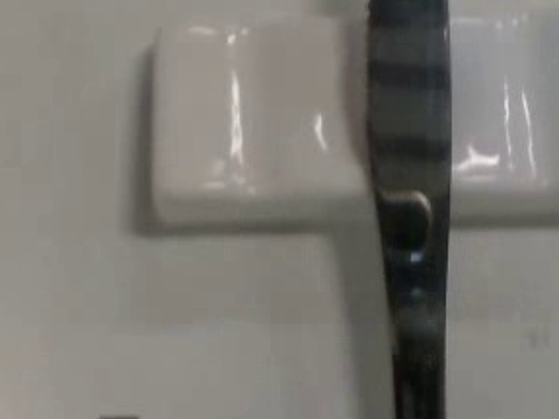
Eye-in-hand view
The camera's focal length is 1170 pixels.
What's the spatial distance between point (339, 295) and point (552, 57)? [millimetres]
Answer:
Straight line: 66 millimetres.
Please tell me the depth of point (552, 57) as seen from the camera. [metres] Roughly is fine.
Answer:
0.25 metres.
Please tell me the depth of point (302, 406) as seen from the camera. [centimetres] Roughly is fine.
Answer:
Roughly 25 centimetres.
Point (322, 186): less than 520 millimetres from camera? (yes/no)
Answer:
Yes
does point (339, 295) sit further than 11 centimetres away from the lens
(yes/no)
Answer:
Yes
